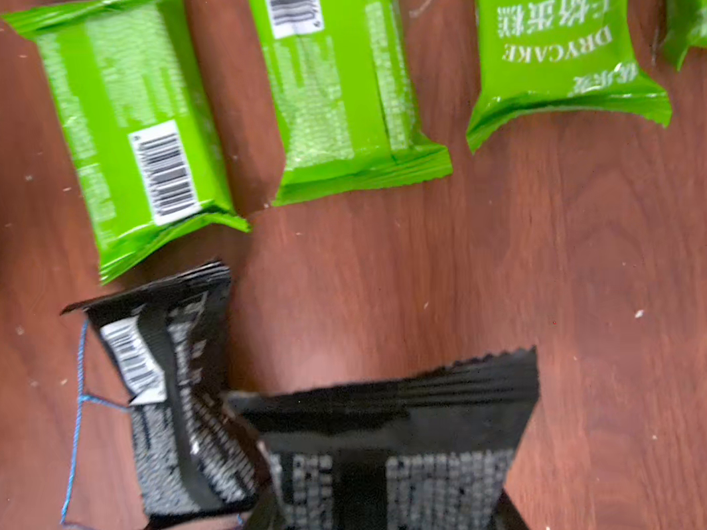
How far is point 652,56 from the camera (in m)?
0.12

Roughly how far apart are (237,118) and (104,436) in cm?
11.5

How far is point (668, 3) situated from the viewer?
0.12 m

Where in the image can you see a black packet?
[391,452]

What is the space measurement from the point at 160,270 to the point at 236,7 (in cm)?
8.1

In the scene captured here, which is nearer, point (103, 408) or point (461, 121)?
point (461, 121)

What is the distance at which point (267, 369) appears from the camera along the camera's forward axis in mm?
153

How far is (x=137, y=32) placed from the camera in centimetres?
12.6

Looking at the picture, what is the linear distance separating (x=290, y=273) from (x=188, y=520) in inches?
2.98

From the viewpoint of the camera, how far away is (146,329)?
13.0 cm

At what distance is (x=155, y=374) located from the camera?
0.443ft

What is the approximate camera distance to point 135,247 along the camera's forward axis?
0.456ft

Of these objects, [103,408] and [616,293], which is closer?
[616,293]

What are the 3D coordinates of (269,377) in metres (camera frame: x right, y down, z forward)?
(-0.028, 0.035, 0.153)

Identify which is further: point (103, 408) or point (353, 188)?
point (103, 408)

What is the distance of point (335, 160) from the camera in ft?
0.41

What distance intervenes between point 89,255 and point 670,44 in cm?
18.8

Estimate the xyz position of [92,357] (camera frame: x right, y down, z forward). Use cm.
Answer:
(-8.9, 3.0, 16.2)
